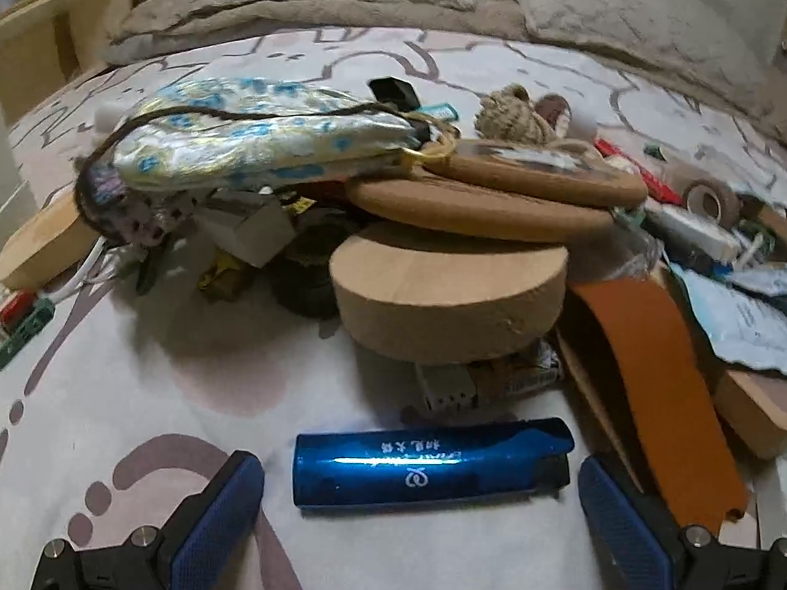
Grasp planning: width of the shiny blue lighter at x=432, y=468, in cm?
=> About 2.1 centimeters
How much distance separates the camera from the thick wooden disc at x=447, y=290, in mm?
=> About 81 millimeters
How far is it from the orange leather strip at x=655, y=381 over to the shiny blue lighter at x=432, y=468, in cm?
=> About 6.8 centimeters
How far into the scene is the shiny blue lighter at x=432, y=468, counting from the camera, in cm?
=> About 9.6 centimeters
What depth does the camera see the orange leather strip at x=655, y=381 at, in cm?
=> About 9.2 centimeters
